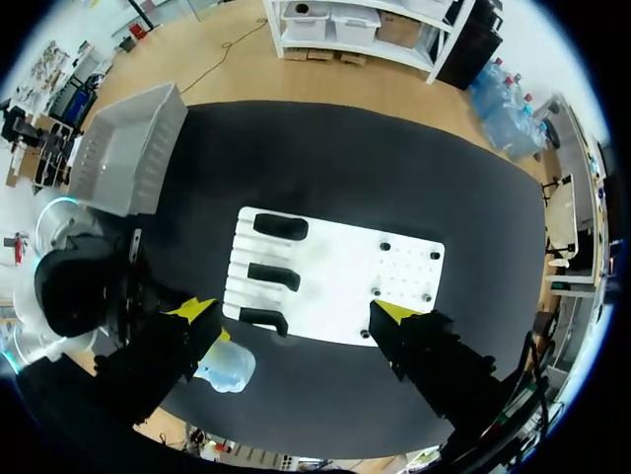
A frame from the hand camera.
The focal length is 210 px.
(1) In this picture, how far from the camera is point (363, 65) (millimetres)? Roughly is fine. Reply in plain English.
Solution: Approximately 1104 millimeters.
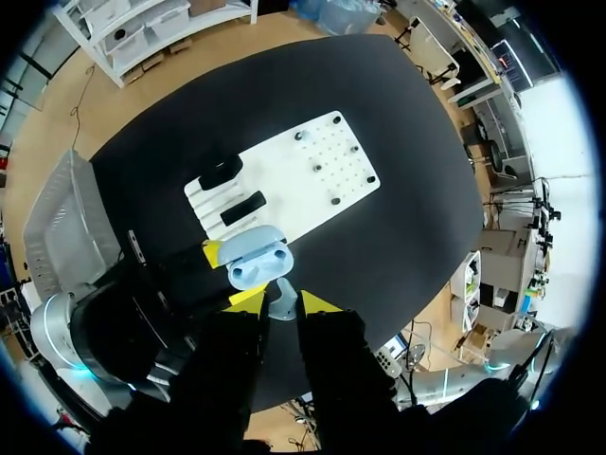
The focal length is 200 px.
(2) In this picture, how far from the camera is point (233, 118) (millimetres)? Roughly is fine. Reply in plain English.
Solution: Approximately 294 millimeters.
